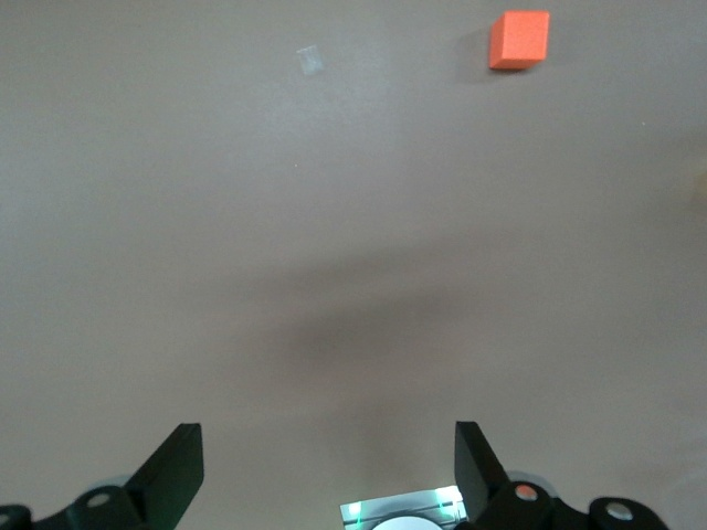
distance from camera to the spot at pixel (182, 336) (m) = 0.600
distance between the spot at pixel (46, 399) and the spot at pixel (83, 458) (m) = 0.109
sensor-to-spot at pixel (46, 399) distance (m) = 0.620
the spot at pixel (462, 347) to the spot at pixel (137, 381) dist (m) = 0.472
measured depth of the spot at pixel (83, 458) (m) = 0.647
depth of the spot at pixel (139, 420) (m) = 0.633
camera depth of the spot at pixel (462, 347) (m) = 0.614
